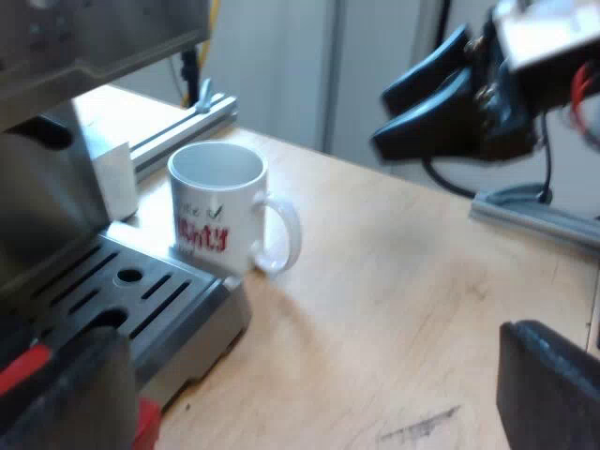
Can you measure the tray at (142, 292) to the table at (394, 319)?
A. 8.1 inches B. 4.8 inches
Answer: A.
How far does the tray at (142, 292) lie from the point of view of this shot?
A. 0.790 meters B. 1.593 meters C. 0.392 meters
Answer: C.
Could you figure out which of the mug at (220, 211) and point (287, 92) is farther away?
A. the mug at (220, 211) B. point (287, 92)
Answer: B.
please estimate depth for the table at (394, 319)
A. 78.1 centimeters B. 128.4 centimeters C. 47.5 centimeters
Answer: C.
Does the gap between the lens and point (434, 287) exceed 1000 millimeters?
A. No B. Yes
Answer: A.
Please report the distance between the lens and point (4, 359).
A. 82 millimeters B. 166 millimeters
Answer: B.
